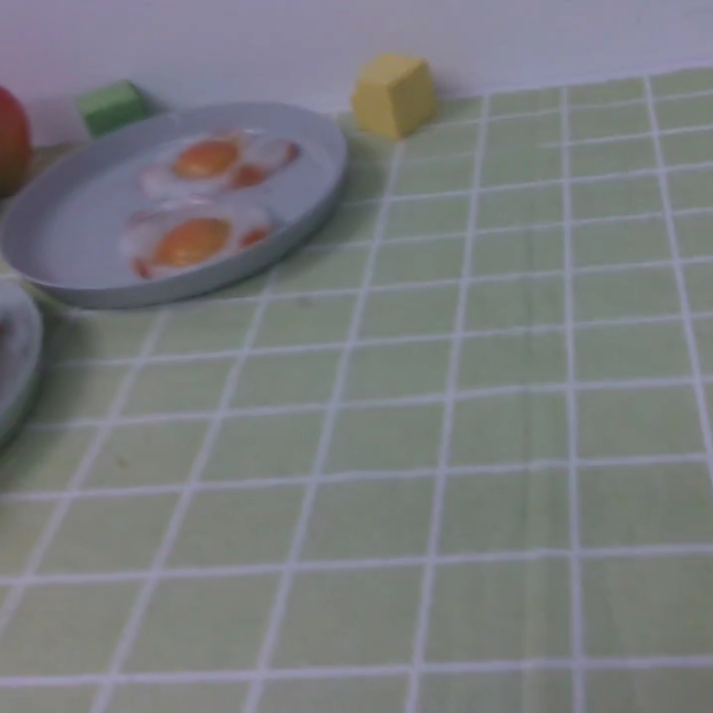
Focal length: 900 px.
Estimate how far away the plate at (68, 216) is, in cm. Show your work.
Real span ≈ 18.4 cm
Opposite edges: (7, 262), (345, 149)
Span in the image = sqrt((345 - 7)^2 + (262 - 149)^2) = 356 px
Distance from the camera = focal length * real span / span in the image = 900 * 18.4 / 356 = 46.5 cm
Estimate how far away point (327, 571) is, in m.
0.298
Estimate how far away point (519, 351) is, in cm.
36.9
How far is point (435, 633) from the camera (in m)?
0.274
